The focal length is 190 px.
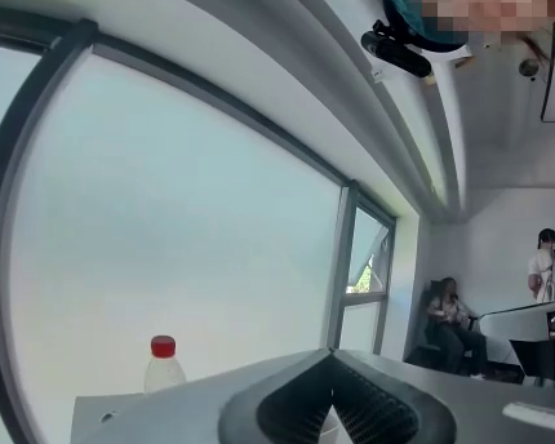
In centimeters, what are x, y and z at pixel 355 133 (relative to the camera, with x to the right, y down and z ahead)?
(37.5, -46.9, 92.5)

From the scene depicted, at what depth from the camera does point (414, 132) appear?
0.957 metres

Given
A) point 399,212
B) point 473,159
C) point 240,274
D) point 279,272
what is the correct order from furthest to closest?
point 473,159
point 399,212
point 279,272
point 240,274

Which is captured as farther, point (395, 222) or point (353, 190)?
point (395, 222)

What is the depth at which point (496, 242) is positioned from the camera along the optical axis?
1495 mm

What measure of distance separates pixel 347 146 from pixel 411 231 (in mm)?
1326

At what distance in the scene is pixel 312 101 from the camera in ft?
2.512

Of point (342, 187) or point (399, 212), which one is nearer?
point (342, 187)

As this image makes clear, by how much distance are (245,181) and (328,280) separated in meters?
0.852

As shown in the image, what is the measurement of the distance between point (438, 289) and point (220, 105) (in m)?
2.833

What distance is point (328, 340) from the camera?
1180mm

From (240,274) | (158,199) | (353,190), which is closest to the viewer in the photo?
(158,199)

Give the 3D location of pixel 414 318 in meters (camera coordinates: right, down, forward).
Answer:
(1.548, 1.097, 1.684)

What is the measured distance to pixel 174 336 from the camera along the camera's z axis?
0.690 metres

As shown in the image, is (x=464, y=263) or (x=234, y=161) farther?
(x=464, y=263)

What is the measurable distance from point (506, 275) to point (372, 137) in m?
2.468

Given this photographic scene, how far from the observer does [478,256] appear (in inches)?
64.48

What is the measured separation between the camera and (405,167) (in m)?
1.375

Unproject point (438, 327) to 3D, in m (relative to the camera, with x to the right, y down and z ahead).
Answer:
(1.889, 1.249, 1.590)

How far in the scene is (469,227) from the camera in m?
1.840

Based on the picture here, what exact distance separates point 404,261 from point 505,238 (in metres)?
1.598

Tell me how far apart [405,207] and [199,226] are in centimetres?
168.6

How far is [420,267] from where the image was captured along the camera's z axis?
68.45 inches
